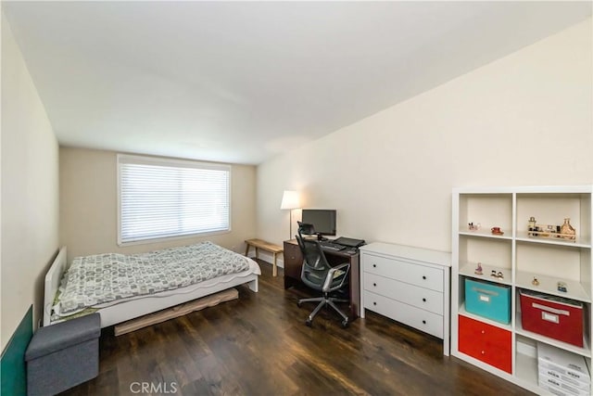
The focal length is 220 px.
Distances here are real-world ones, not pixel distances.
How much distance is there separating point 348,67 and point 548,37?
1554 millimetres

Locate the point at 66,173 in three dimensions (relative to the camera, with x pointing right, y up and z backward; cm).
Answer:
(-339, 35, -320)

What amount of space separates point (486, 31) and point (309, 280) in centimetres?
270

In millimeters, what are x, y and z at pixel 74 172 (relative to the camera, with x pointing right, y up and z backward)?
(-3320, 374, -3256)

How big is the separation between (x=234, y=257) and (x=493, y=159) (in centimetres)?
319

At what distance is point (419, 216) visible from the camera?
2.49m

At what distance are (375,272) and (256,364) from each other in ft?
4.81

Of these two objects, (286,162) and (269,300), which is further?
(286,162)

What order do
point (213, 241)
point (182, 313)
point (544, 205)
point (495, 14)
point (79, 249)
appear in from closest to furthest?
point (495, 14)
point (544, 205)
point (182, 313)
point (79, 249)
point (213, 241)

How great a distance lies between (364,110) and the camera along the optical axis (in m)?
2.75

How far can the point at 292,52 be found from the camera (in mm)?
1691

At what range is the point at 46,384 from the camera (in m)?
1.52

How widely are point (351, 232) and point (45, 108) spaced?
371cm

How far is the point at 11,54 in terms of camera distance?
1285 millimetres

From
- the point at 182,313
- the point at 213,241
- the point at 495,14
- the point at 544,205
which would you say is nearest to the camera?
the point at 495,14

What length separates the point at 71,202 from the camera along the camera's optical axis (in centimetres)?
324

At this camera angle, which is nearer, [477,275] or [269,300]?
[477,275]

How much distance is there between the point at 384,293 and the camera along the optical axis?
7.72 feet

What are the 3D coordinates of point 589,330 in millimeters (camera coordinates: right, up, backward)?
(2004, -906, -1487)

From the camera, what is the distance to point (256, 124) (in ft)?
9.61

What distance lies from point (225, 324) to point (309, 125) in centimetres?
269

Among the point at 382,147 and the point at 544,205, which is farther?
the point at 382,147

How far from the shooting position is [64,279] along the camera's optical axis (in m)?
2.51
